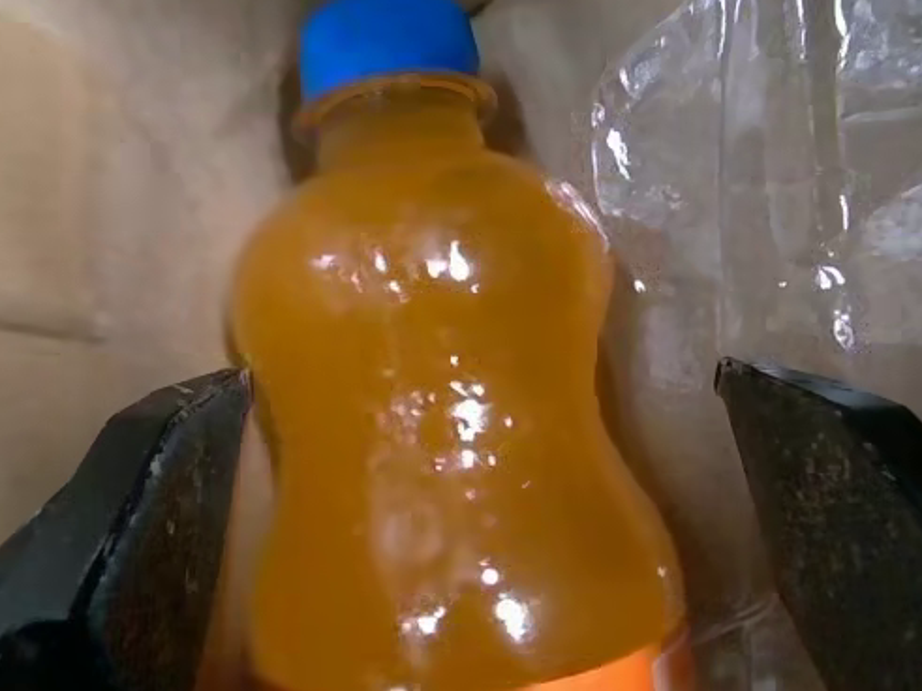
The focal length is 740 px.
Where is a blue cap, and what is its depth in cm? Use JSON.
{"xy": [380, 27], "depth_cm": 10.2}
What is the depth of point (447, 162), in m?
0.099
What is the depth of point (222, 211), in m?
0.115
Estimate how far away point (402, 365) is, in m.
0.091
